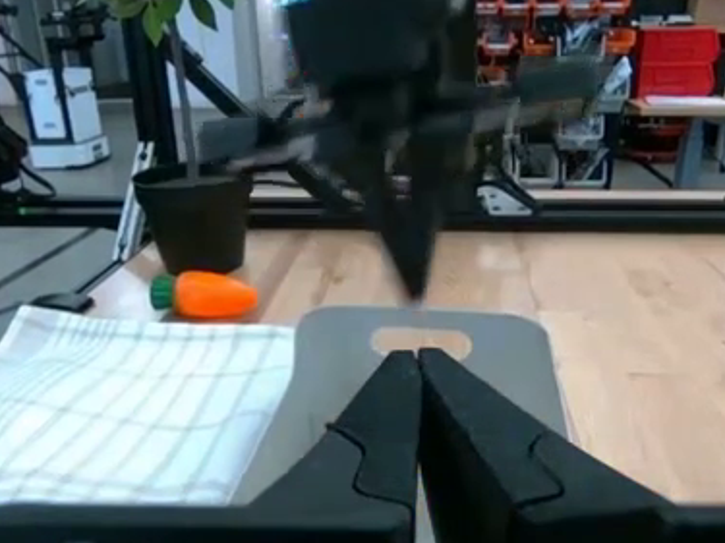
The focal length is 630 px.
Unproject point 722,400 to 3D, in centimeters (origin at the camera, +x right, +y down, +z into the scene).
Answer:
(23.4, 8.4, 40.6)

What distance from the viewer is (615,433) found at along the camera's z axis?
0.380m

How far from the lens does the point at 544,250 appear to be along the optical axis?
67.8cm

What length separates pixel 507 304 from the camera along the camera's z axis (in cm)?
55.8

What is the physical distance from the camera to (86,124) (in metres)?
4.033

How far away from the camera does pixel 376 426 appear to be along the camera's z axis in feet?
0.238

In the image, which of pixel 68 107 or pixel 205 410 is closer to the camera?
pixel 205 410

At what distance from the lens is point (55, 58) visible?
374.9cm

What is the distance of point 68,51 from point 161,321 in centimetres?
399.5

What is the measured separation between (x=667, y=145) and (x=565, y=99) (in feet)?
11.607

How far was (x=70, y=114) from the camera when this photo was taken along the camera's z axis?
390.2 centimetres

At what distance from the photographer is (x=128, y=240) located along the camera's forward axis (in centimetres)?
69.7

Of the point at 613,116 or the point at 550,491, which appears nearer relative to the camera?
the point at 550,491

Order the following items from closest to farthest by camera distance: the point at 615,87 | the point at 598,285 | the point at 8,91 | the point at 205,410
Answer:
1. the point at 205,410
2. the point at 598,285
3. the point at 615,87
4. the point at 8,91

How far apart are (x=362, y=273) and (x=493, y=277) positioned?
0.132 m

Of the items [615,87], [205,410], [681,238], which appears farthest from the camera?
[615,87]

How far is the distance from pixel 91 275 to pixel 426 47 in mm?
523

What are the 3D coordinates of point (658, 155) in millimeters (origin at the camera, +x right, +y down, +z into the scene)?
(1615, -635, 3399)

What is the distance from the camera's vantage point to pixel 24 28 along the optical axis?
155.41 inches

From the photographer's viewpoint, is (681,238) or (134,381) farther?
(681,238)

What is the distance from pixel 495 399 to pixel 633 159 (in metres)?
3.724

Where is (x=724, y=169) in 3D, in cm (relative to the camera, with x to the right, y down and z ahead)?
(175.4, -49.8, 301.8)

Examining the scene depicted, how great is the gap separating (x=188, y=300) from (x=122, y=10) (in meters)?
0.257
